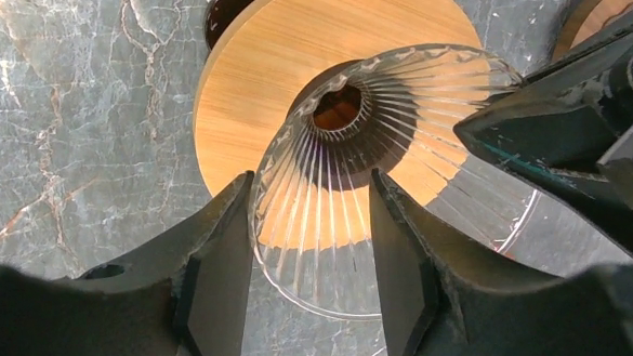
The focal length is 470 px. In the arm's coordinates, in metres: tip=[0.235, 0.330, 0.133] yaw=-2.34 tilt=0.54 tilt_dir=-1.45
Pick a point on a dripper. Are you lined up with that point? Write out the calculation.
Dripper: pixel (382, 107)
Where the gripper would land: (287, 142)
Offset right in the picture ≈ 0.047 m
Offset up in the picture ≈ 0.001 m
Picture right, in the arm's axes = (cos(yaw), sin(yaw)) = (cos(-2.34), sin(-2.34)) = (-0.696, -0.718)
Picture up, in the arm's axes = (-sin(yaw), cos(yaw)) = (0.718, -0.696)
Move = offset right × picture right + offset up × picture up = 0.047 × (-0.696, -0.718) + 0.001 × (0.718, -0.696) = (-0.032, -0.034) m
Goal = tip + move = (0.235, 0.330) + (-0.032, -0.034) = (0.203, 0.296) m
Length of the move = √((-0.032)² + (-0.034)²) = 0.047 m
Lined up (within 0.02 m)? 0.047 ≥ 0.02, so no
